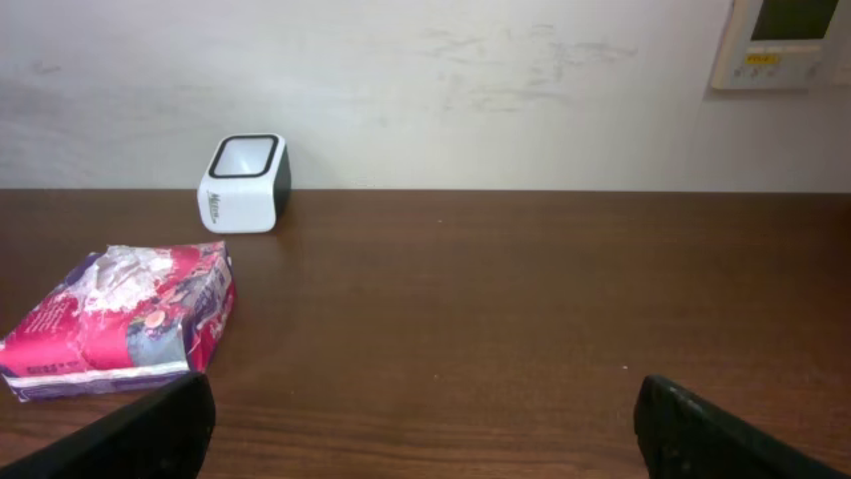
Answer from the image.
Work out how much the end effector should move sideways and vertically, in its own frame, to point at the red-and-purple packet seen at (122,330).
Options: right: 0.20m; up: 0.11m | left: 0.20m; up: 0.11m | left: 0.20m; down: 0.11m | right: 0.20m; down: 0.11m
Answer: left: 0.20m; down: 0.11m
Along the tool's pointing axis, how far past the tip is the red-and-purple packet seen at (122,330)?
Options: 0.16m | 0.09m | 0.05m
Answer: 0.16m
